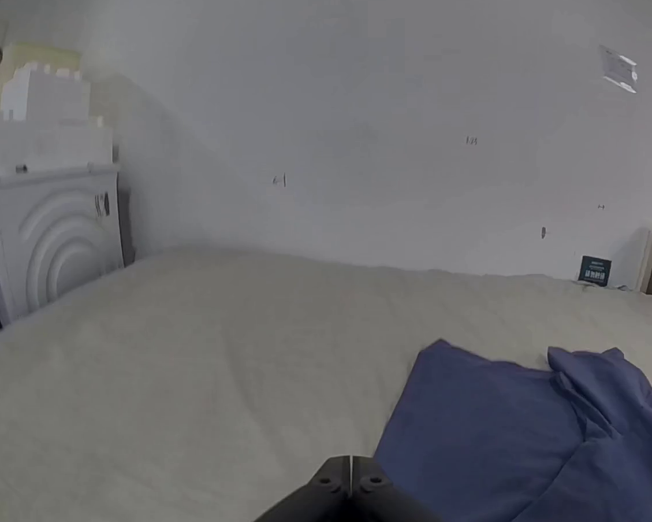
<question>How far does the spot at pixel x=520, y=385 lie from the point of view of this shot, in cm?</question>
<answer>Around 38.4 centimeters.</answer>
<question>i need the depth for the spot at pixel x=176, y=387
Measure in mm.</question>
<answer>It's about 374 millimeters away.</answer>
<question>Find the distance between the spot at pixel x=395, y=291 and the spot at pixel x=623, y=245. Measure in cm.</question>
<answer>Somewhere around 113.0 centimeters.</answer>
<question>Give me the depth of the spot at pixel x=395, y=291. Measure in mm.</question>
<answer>788 millimeters, roughly.</answer>
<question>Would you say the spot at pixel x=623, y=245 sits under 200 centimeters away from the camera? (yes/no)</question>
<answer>Yes</answer>
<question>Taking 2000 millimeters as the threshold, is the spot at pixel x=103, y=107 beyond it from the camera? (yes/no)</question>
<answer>No</answer>
